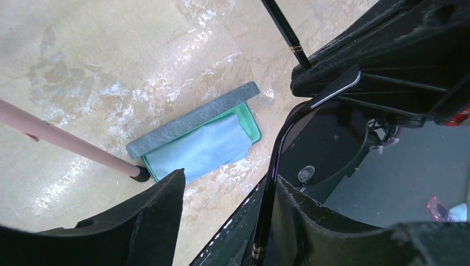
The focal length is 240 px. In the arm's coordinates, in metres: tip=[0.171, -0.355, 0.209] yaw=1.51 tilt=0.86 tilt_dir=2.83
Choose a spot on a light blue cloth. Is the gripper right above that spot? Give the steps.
Light blue cloth: at (214, 146)
Spot straight below the gripper: (193, 150)
Offset right in the picture ~ 0.030 m
Offset up in the picture ~ 0.005 m
Picture right, in the arm's axes = (cos(yaw), sin(yaw)) = (cos(1.51), sin(1.51)) = (0.061, 0.998)
Picture up, in the arm's axes = (-sin(yaw), cos(yaw)) = (-0.998, 0.061)
Move = offset right * picture right + offset up * picture up = 0.030 * (0.061, 0.998) + 0.005 * (-0.998, 0.061) = (-0.003, 0.030) m
Goal = tip + move = (0.171, -0.355) + (-0.003, 0.030) = (0.168, -0.325) m
Distance to move = sqrt((-0.003)**2 + 0.030**2) = 0.030 m
Lined up (within 0.02 m)? 0.030 >= 0.02, so no
